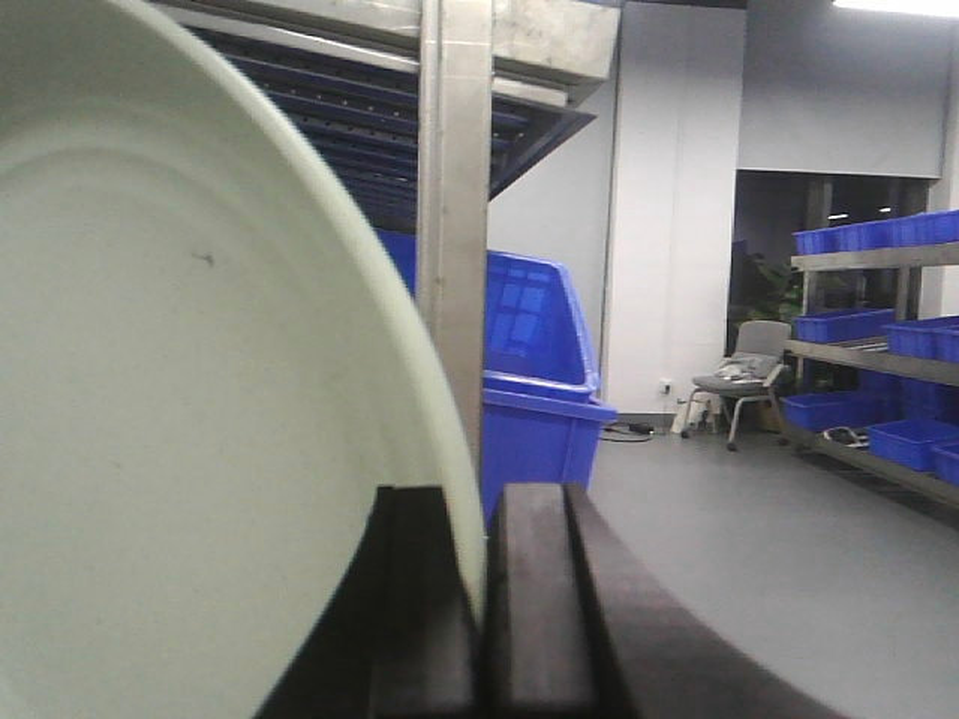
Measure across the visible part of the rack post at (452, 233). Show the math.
Actual size ≈ 6.3 cm
Edge pixels: (416, 232), (485, 234)
Size in the image = √((485 − 416)² + (234 − 232)²) = 69 px
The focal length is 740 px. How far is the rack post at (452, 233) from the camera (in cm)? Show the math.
Depth = focal length × actual size ÷ size in the image = 740 × 6.3 ÷ 69 = 67.6 cm
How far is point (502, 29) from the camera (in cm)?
70.3
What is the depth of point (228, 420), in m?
0.16
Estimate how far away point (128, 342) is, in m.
0.16
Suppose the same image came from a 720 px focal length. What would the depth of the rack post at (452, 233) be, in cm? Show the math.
Depth = focal length × actual size ÷ size in the image = 720 × 6.3 ÷ 69 = 65.7 cm
